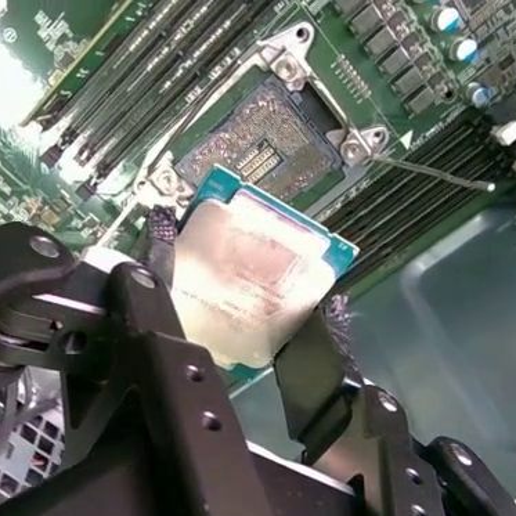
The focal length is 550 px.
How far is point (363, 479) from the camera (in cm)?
9.9
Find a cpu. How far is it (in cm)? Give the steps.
Position in the image: (260, 277)
Edges: (175, 238), (308, 317)
Size in the image = √((308 - 175)² + (317 - 238)²) = 155 px
Physical size ≈ 4.3 cm
Distance = focal length × physical size / size in the image = 550 × 4.3 / 155 = 15.3 cm
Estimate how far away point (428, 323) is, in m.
0.244
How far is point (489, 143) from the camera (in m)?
0.239
